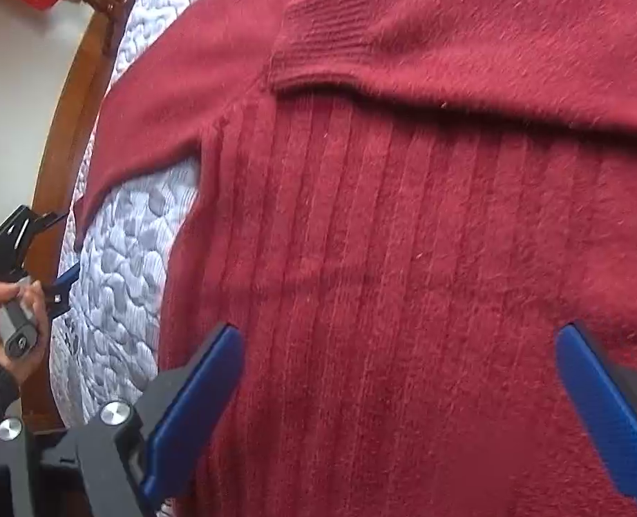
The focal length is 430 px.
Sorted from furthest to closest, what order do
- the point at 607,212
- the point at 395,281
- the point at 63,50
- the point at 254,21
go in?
the point at 63,50, the point at 254,21, the point at 395,281, the point at 607,212

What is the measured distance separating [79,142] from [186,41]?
178.4 cm

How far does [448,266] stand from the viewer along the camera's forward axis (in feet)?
0.64

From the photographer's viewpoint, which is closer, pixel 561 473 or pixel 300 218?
pixel 561 473

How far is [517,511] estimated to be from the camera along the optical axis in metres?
0.16

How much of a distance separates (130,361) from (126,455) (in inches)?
9.91

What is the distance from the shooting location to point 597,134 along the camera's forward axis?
0.15 meters

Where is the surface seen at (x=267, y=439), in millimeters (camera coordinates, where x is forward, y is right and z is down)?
(244, -35, 111)

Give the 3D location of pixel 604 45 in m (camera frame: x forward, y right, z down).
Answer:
(0.145, 0.130, -0.099)

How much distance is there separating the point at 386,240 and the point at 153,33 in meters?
0.34

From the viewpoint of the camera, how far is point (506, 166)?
182 millimetres

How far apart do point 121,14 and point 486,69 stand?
7.160ft

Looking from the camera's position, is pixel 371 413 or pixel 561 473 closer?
pixel 561 473

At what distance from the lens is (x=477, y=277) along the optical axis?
0.19 metres

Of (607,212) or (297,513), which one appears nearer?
(607,212)

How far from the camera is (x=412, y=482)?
0.19 metres

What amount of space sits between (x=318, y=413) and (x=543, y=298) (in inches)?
5.31

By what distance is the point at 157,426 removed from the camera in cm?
8.0

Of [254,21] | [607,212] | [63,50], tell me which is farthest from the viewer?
[63,50]

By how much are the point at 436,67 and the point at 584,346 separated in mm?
164

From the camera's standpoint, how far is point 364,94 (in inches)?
8.76

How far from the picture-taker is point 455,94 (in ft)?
0.62

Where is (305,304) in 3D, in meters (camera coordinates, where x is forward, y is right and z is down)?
(0.233, -0.007, 0.025)
